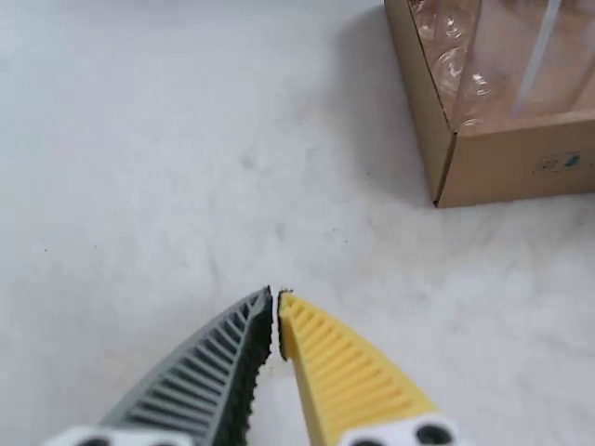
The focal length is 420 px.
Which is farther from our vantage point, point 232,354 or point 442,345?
point 442,345

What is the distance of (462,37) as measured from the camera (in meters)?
0.245

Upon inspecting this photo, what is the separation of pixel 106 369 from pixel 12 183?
0.435 ft

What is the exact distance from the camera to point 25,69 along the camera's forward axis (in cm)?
29.2

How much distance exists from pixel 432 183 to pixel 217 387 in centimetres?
13.9

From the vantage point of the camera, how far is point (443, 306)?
17.5 centimetres

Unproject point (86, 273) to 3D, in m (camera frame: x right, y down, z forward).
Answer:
(-0.104, 0.025, 0.206)

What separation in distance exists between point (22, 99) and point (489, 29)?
0.297 m

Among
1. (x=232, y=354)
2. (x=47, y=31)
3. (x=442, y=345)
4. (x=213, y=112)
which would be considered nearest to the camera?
(x=232, y=354)

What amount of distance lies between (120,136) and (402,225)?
171 millimetres

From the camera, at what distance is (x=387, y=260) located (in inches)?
7.41

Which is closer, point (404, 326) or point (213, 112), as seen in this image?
point (404, 326)

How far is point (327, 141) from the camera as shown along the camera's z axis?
0.741 ft

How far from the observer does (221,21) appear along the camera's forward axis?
289 millimetres

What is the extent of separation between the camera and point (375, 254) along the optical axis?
191 mm

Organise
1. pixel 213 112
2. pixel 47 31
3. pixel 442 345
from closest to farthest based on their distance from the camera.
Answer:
pixel 442 345 → pixel 213 112 → pixel 47 31

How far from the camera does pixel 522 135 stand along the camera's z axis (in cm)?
15.0

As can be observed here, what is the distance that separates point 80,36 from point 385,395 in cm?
32.6

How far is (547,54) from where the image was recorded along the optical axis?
9.17 inches

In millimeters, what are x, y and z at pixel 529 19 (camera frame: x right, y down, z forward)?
(136, -121, 248)

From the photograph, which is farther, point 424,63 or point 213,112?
point 213,112

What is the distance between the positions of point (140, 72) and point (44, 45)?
0.091 meters

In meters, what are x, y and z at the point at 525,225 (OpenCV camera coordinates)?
(0.101, 0.001, 0.188)
